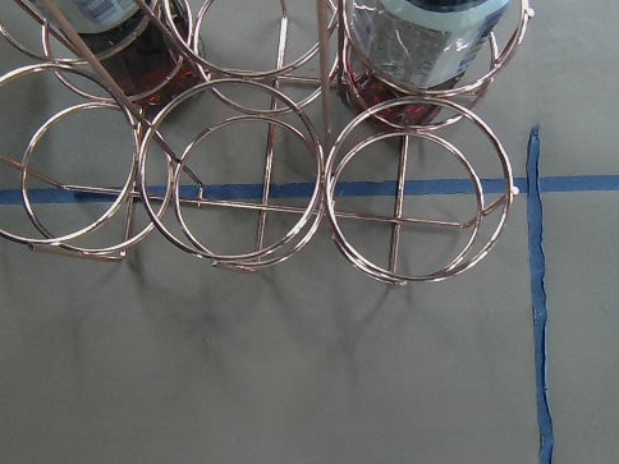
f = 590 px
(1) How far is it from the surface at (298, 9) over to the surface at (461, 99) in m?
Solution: 0.124
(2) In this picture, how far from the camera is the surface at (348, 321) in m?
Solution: 0.379
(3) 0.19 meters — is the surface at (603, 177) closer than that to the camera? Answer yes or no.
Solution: No
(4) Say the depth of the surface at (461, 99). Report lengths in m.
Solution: 0.390
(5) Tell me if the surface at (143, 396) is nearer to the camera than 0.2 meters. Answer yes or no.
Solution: No
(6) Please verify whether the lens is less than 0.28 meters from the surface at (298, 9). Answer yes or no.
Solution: No
